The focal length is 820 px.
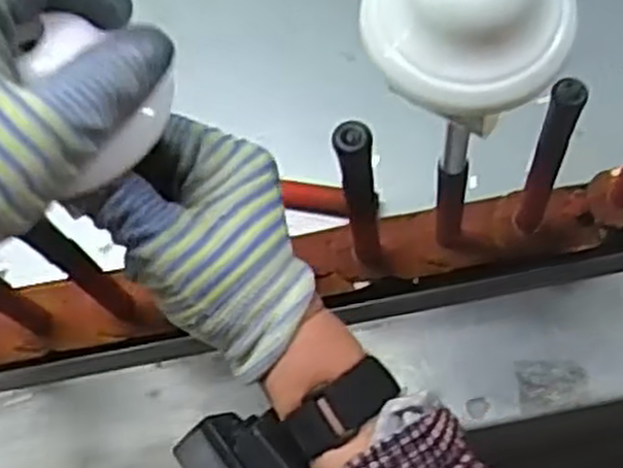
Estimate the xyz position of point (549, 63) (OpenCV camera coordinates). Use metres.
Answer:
(0.091, -0.065, 0.314)

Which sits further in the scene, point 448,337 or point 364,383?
point 448,337

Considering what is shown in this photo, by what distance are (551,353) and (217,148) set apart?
0.271 m

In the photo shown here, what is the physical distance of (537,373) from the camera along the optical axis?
1.641ft

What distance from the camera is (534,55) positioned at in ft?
1.025

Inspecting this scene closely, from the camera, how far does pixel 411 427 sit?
332 millimetres

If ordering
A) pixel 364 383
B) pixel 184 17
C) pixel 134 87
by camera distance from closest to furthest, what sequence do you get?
pixel 134 87 → pixel 364 383 → pixel 184 17

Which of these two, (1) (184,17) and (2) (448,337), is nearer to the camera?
(2) (448,337)

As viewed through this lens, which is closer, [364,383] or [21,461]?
[364,383]

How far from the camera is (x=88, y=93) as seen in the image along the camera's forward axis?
28.8 centimetres

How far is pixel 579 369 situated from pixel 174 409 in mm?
260

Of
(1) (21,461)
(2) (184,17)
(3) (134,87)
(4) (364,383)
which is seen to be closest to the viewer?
(3) (134,87)

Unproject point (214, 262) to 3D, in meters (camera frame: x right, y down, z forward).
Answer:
(-0.038, 0.012, 0.332)

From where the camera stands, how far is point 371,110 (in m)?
0.796

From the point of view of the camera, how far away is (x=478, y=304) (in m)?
0.523

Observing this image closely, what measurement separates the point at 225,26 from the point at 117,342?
424 mm

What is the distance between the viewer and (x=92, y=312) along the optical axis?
531mm

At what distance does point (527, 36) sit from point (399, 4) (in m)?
0.051

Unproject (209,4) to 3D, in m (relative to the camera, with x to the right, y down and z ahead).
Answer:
(-0.097, -0.224, 0.866)

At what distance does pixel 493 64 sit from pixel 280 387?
0.520 feet

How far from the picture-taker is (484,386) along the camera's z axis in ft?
1.641

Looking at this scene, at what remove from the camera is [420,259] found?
523 mm

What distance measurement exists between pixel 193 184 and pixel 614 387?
296mm
